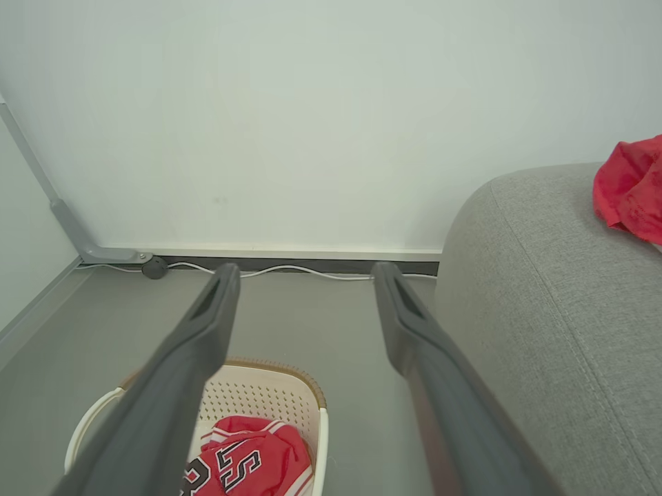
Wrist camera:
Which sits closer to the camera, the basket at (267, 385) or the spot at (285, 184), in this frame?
The basket at (267, 385), by the look of it.
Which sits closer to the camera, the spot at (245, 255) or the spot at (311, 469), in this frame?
The spot at (311, 469), by the look of it.
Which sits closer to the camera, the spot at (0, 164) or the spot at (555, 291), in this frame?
The spot at (555, 291), by the look of it.
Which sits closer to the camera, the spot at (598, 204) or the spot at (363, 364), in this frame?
The spot at (598, 204), by the look of it.
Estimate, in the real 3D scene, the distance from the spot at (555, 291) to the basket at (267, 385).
Straight line: 13.0 inches.
